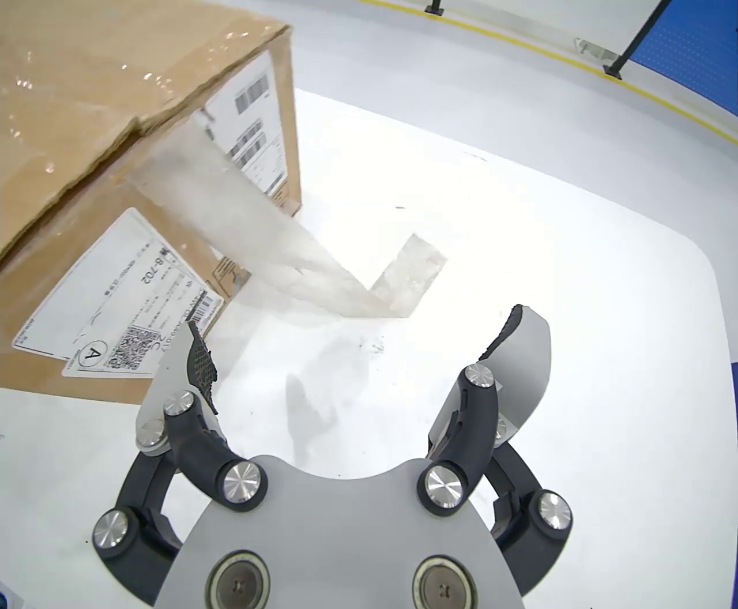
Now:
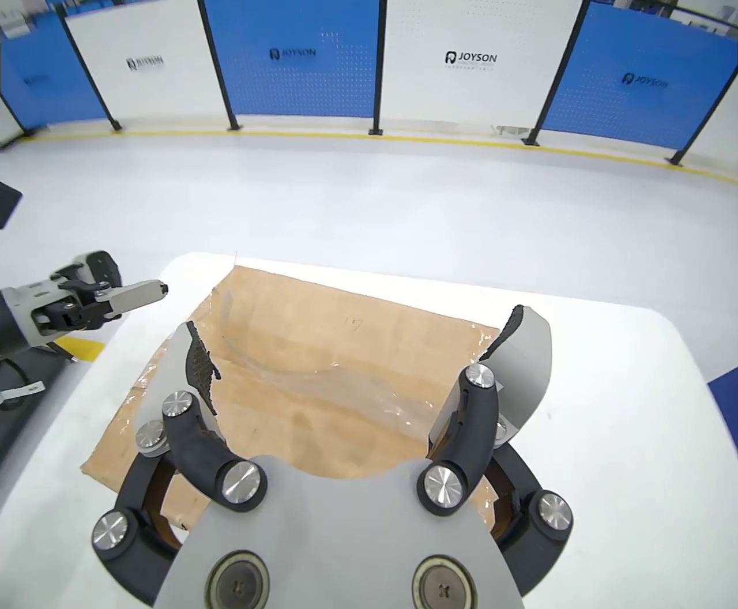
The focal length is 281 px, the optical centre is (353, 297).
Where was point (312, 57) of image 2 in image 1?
out of view
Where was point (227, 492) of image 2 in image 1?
on the gripper
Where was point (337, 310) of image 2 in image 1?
[166, 25]
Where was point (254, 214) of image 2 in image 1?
hidden
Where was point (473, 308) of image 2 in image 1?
[450, 172]
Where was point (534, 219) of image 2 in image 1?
[586, 159]
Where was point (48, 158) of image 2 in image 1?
out of view
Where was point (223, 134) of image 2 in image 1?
out of view
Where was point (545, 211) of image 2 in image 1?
[601, 154]
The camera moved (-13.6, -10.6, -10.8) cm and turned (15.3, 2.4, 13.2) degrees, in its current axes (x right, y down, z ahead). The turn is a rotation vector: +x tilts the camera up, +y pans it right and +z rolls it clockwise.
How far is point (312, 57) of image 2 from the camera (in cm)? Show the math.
In image 1: out of view, so can't triangulate
Depth by eye ≈ 224.0 cm
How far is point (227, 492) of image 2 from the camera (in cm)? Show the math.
In image 1: it moves with the camera, so can't triangulate
Depth by eye ≈ 5.5 cm
